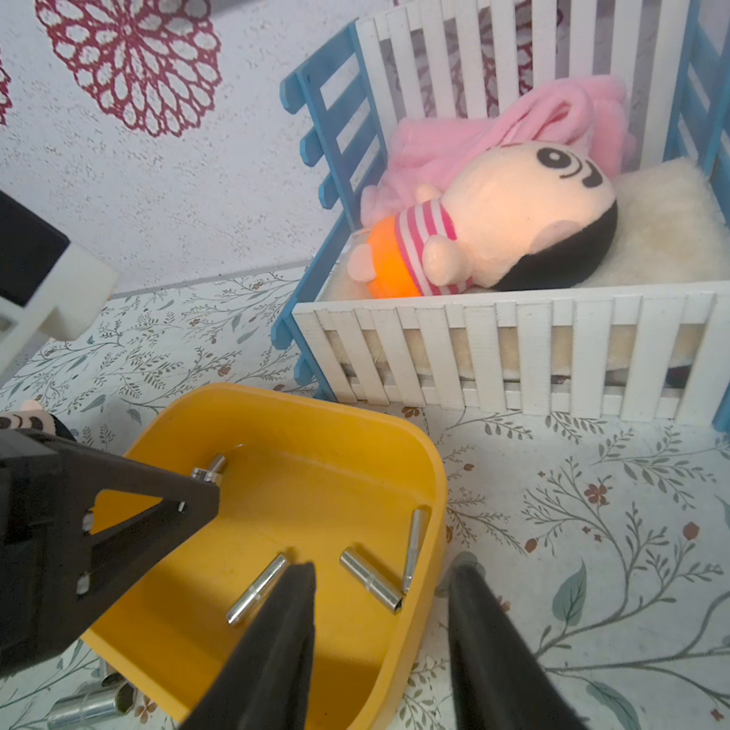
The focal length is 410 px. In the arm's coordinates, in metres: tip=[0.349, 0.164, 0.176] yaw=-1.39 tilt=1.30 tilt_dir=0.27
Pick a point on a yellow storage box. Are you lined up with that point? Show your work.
Yellow storage box: at (305, 405)
Spot straight below the gripper: (479, 719)
Gap right in the picture: about -0.086 m
Gap up in the picture: about 0.156 m
Picture right, in the arm's axes = (cos(yaw), sin(yaw)) = (cos(-1.39), sin(-1.39)) = (0.180, -0.984)
Picture up, in the arm's axes = (-sin(yaw), cos(yaw)) = (0.984, 0.180)
Move = gap right * picture right + gap up * picture up = -0.086 * (0.180, -0.984) + 0.156 * (0.984, 0.180) = (0.138, 0.113) m
Target = tip + move = (0.349, 0.164) + (0.138, 0.113) = (0.487, 0.277) m
Length of the move = sqrt(0.138^2 + 0.113^2) = 0.178 m
Lined up (within 0.02 m)? 0.178 >= 0.02, so no
